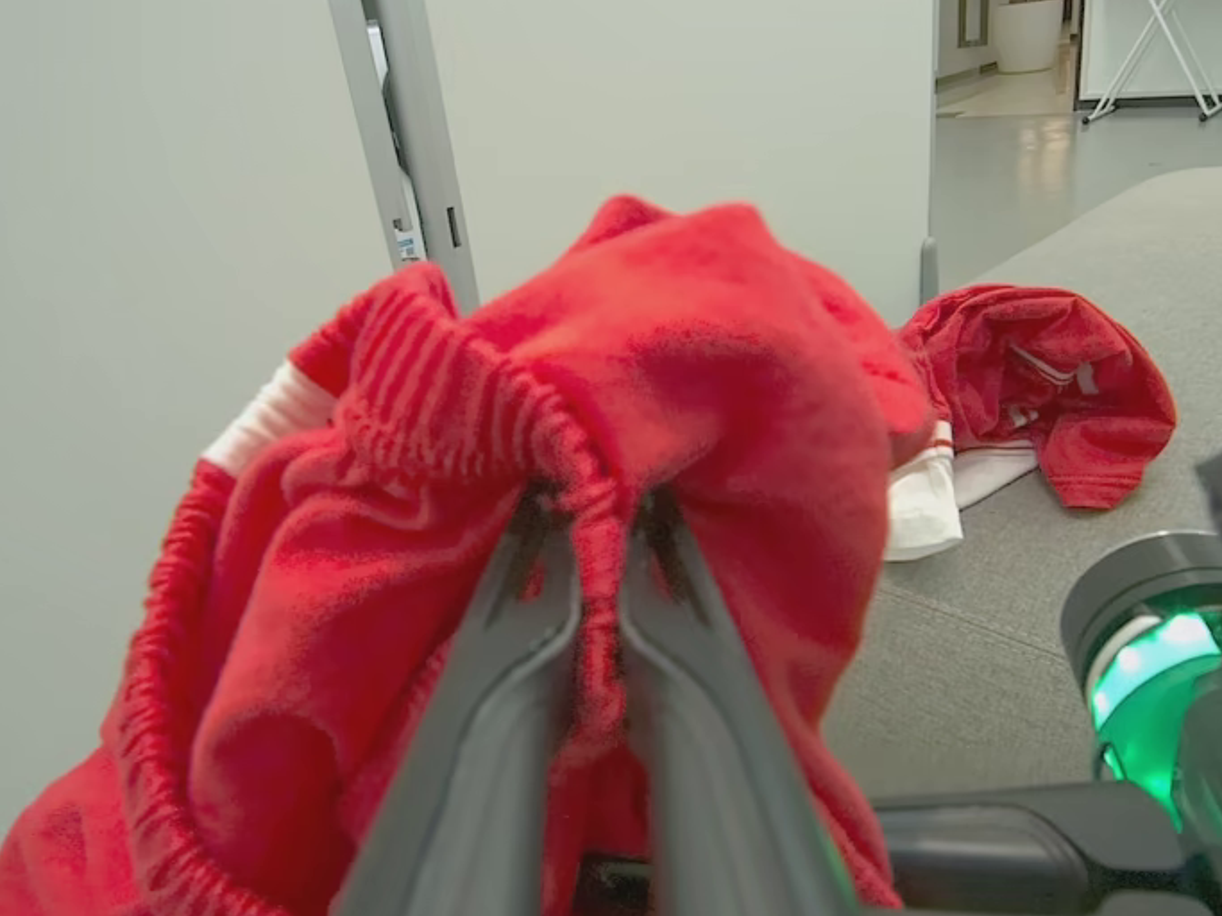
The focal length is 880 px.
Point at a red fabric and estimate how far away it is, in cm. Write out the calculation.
Position in the image: (1009, 344)
Endpoints: (913, 317), (1163, 448)
Span in pixels = sqrt((1163 - 913)**2 + (448 - 317)**2) = 282 px
Real span ~ 14.6 cm
Depth = focal length * real span / span in pixels = 880 * 14.6 / 282 = 45.6 cm
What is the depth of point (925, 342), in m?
0.46
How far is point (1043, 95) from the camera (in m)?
4.24
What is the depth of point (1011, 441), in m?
0.50
